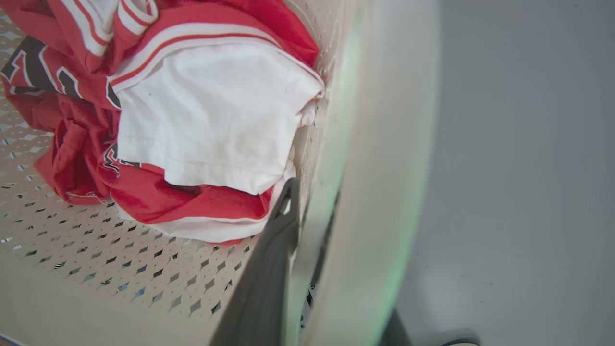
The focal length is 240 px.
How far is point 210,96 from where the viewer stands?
0.160m

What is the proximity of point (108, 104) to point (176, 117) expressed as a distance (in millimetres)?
85

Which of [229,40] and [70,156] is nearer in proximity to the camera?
[229,40]

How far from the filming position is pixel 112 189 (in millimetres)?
207

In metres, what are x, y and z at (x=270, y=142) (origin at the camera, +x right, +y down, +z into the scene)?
(-0.025, -0.020, 0.168)

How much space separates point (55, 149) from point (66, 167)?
0.082ft

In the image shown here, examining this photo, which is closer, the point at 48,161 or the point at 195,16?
the point at 195,16

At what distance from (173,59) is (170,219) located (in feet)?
0.409

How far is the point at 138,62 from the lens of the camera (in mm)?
160

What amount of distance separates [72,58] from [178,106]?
115 millimetres

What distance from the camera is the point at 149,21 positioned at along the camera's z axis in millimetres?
147

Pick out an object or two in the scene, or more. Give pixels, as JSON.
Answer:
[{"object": "blurred white handle", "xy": [379, 192]}]

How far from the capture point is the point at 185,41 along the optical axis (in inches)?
5.70

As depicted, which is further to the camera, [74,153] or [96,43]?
[74,153]

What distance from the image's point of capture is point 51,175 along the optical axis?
0.219 metres

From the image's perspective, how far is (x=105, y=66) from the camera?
16.4 centimetres

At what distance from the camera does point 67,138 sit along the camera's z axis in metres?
0.200

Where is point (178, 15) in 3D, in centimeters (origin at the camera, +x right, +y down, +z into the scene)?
(-7.9, -9.7, 14.5)
